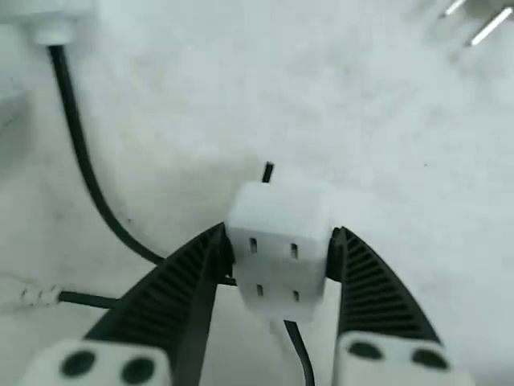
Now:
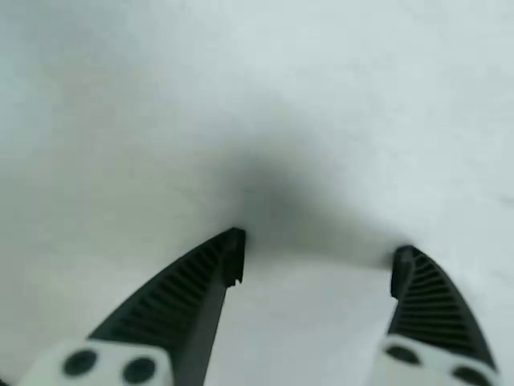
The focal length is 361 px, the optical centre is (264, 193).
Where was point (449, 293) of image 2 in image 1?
on the gripper
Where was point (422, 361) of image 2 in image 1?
on the gripper
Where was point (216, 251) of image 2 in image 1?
on the gripper
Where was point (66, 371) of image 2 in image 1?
on the gripper
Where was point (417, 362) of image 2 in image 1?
on the gripper
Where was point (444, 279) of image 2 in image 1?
on the gripper
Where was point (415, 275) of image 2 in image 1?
on the gripper
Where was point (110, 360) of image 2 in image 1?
on the gripper
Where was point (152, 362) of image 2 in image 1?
on the gripper
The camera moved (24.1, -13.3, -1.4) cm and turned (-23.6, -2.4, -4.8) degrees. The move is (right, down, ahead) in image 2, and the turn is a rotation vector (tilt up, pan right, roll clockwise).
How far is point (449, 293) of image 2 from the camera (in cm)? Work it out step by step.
In image 1: it moves with the camera, so can't triangulate
Depth by eye ≈ 9.6 cm
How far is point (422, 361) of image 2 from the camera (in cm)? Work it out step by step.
In image 1: it moves with the camera, so can't triangulate
Depth by eye ≈ 7.1 cm
